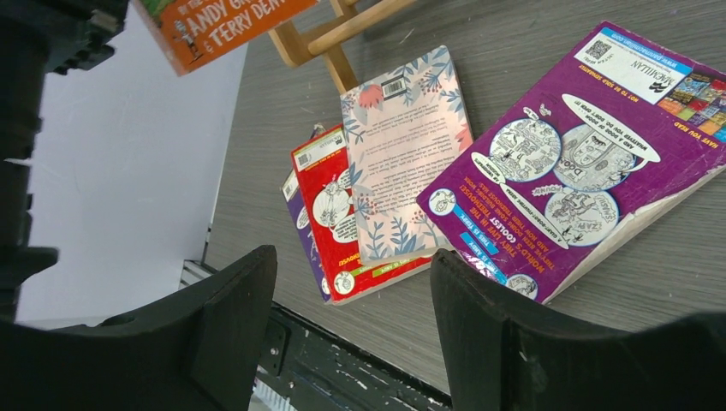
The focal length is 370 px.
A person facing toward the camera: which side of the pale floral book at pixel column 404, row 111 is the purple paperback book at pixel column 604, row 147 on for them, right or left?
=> Left.
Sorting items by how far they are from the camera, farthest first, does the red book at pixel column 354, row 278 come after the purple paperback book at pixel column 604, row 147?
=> No.
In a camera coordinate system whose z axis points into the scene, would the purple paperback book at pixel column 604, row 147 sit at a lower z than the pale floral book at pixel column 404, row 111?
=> Yes.
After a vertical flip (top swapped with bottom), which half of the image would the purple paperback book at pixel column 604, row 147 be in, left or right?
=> Right.
